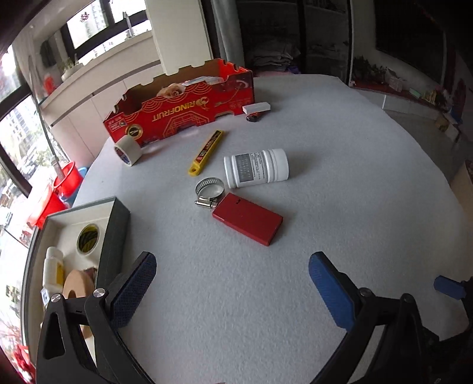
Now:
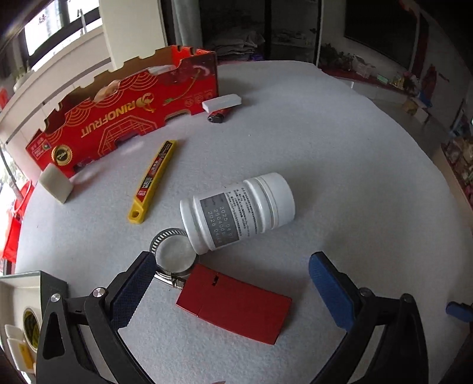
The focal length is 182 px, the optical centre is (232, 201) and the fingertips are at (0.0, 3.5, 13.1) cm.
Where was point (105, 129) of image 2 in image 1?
[171, 118]
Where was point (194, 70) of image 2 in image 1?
[237, 83]
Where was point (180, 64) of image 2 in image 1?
[228, 78]
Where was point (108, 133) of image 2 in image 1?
[172, 121]
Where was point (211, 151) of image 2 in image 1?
[246, 139]
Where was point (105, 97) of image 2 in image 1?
[173, 96]
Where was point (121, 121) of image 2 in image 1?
[183, 114]
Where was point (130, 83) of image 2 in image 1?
[193, 88]
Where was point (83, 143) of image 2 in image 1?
[153, 125]
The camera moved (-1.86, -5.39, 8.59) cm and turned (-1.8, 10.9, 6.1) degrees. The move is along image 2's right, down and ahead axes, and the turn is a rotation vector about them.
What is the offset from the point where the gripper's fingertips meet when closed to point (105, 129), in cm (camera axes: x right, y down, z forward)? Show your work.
In image 1: (171, 118)
Lens distortion: too large to triangulate
Depth by eye ≈ 17.8 cm
Right of the camera ≈ -16.2 cm
Down from the camera ≈ -9.3 cm
From the fingertips = (right, down, depth) − fingertips = (-16.2, -9.3, 17.8) − (0.0, 3.5, 13.1) = (-16.2, -12.8, 4.7) cm
Would the fingertips close on that exact spot? no
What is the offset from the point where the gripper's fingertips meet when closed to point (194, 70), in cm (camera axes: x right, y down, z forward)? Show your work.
In image 1: (237, 83)
Lens distortion: too large to triangulate
Depth by eye ≈ 18.1 cm
Right of the camera ≈ -4.7 cm
Down from the camera ≈ -16.5 cm
From the fingertips = (right, down, depth) − fingertips = (-4.7, -16.5, 18.1) − (0.0, 3.5, 13.1) = (-4.7, -20.0, 5.0) cm
Would the fingertips close on that exact spot? no
